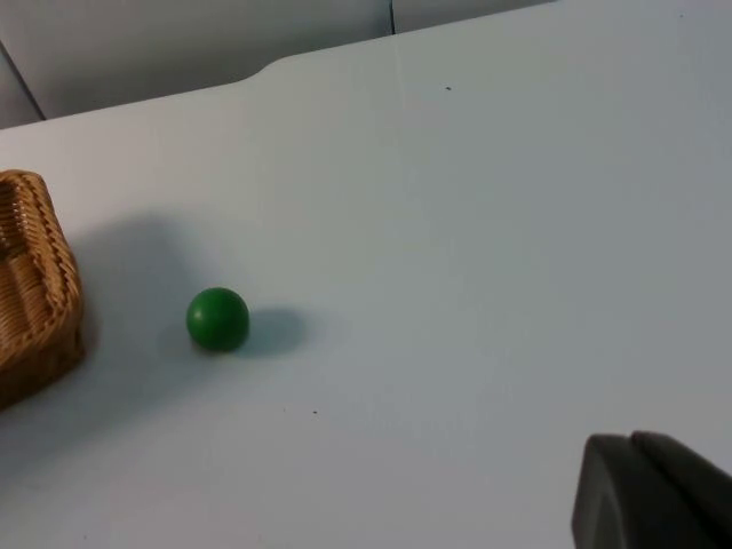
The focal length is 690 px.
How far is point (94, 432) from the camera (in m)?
0.47
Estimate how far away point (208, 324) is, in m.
0.47
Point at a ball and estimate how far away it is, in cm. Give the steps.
Location: (217, 319)
Edges: (217, 287), (217, 352)
Span in the image = 352 - 287 = 65 px
Physical span ~ 4.6 cm
Distance = focal length * physical span / span in the image = 690 * 4.6 / 65 = 48.8 cm
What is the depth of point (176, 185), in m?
0.62
